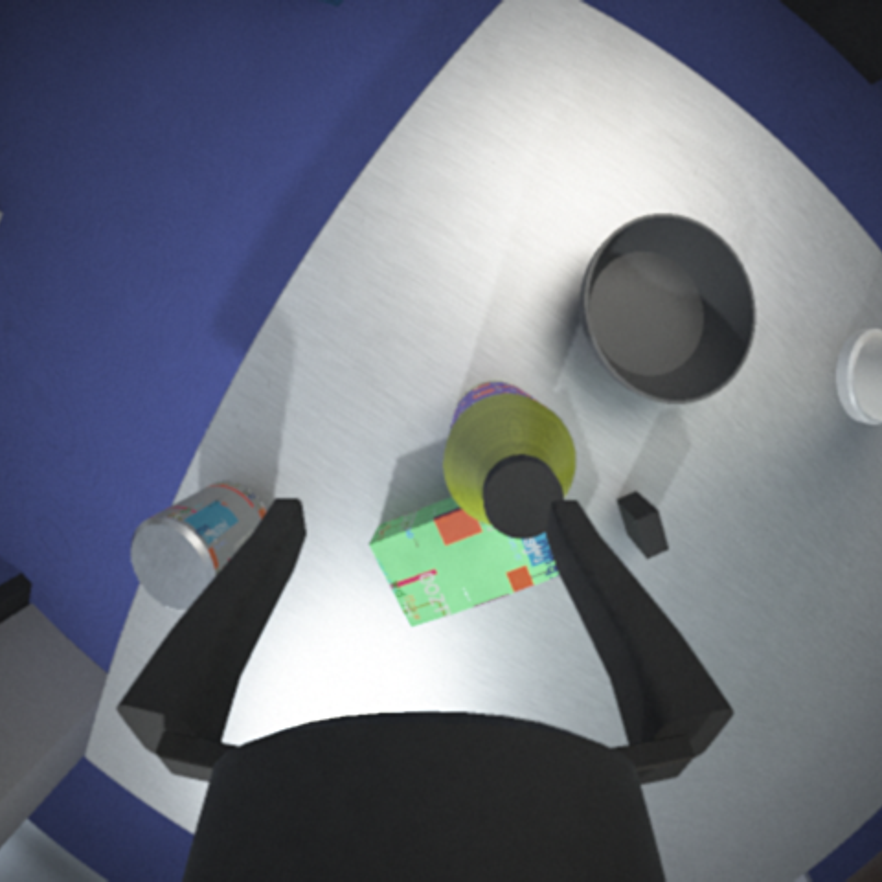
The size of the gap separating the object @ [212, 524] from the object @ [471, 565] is 4 inches.
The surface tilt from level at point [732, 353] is 83°.
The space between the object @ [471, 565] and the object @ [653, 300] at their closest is 3 inches.
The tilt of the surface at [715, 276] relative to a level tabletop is 73°.
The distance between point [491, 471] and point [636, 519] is 8 inches.
